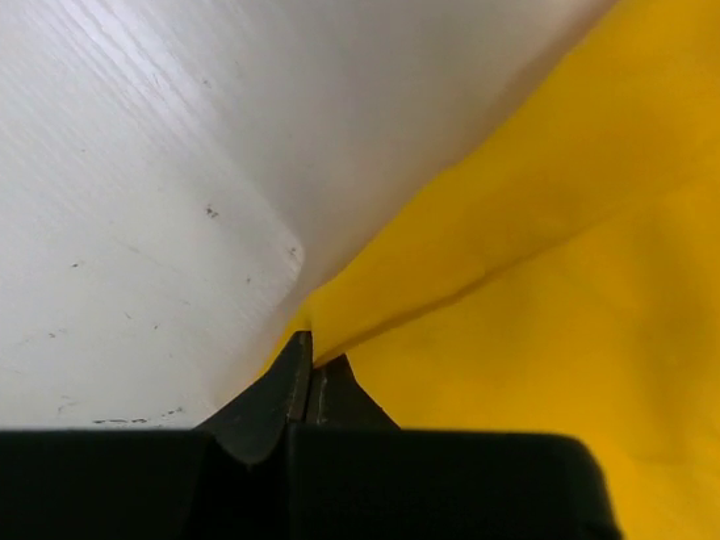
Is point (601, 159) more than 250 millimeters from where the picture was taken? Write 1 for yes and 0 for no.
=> 0
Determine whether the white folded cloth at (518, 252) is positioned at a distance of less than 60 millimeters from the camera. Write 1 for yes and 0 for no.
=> There isn't a white folded cloth in this view.
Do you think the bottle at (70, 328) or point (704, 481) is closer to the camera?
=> I can't tell, because I don't see any bottle.
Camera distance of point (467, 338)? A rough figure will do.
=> I'd say 164 millimeters.
